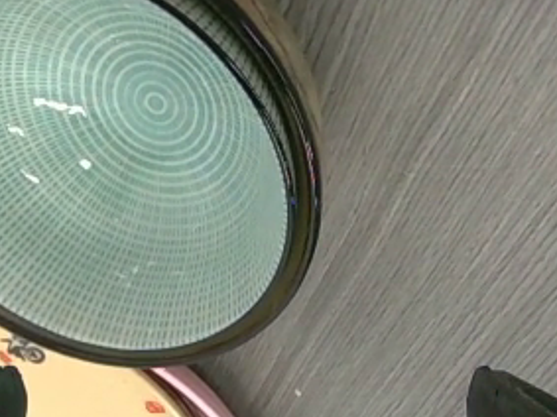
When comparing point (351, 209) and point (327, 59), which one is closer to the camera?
point (327, 59)

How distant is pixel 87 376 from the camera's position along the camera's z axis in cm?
31.3

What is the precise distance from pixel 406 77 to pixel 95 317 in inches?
4.56

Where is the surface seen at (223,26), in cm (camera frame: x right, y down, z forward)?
(-1.2, -3.8, 16.6)

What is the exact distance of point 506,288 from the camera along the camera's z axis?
10.38 inches

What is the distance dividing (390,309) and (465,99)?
84mm

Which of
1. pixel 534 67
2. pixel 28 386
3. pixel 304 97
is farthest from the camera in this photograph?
pixel 28 386

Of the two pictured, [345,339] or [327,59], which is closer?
[327,59]

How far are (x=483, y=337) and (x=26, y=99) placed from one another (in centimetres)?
17.4

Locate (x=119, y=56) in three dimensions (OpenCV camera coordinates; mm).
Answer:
(-40, -38, 196)

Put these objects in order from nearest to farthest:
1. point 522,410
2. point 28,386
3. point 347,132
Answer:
point 522,410 < point 347,132 < point 28,386

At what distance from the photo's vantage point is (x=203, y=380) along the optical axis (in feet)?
1.048

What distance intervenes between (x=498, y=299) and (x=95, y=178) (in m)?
0.142

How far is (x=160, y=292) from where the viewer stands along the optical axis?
0.221 meters

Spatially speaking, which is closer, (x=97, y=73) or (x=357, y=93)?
(x=97, y=73)

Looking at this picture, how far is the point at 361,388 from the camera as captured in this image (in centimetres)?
30.3

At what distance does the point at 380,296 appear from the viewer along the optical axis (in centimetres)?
27.7

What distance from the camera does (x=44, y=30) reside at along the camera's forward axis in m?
0.186

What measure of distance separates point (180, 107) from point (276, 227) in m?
0.042

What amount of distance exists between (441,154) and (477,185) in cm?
1.6

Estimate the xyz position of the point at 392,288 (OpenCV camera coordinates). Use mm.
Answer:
(40, 29, 274)

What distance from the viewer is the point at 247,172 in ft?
0.624

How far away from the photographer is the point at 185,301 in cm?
21.6
